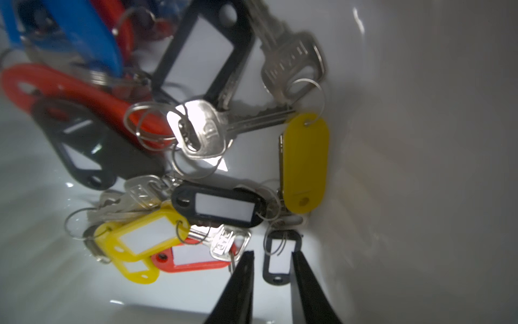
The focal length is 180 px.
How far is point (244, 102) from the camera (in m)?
0.078
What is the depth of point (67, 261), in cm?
10.3
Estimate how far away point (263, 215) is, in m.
0.100
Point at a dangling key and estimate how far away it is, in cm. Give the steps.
Location: (292, 52)
Edges: (264, 53), (315, 41)
Apparent size = √((315 − 264)² + (53 − 41)²) = 52 px
Physical size ≈ 2.0 cm
Depth = focal length × physical size ÷ apparent size = 180 × 2.0 ÷ 52 = 6.9 cm
